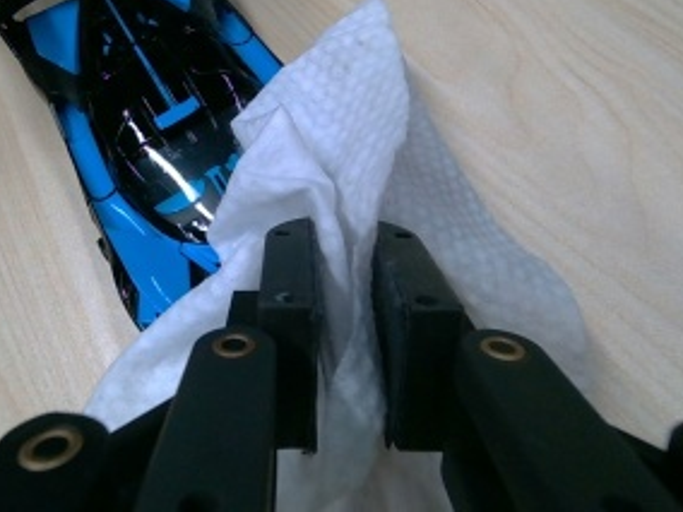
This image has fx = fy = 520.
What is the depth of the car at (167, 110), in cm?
15.2
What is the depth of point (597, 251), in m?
0.126
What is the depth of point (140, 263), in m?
0.134
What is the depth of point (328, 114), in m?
0.099
